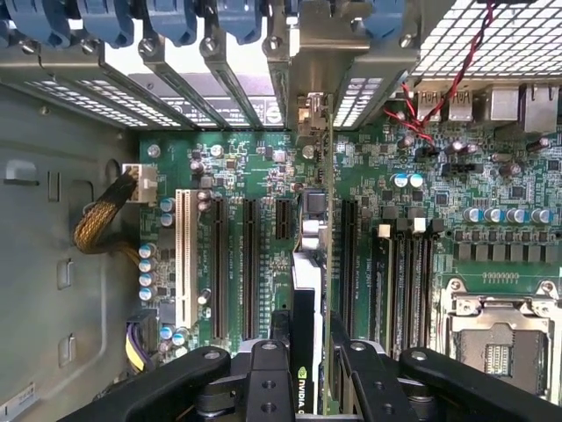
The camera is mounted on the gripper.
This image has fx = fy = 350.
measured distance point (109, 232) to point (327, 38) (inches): 6.3
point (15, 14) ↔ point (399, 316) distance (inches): 9.0
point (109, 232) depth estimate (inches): 7.8
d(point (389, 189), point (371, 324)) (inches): 3.4
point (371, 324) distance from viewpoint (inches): 8.6
